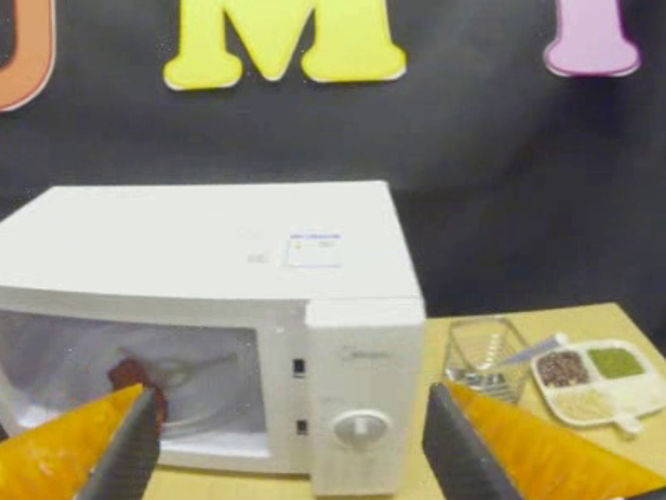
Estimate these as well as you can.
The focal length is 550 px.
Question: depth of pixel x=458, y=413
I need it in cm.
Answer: 12.9 cm

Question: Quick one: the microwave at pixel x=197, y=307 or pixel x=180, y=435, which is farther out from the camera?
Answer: pixel x=180, y=435

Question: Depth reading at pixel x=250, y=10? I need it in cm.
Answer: 70.3 cm

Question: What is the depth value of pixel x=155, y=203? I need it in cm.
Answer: 54.8 cm

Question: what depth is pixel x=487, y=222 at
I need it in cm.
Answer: 82.4 cm

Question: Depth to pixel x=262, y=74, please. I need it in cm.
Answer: 74.3 cm

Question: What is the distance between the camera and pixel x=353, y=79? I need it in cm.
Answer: 74.6 cm

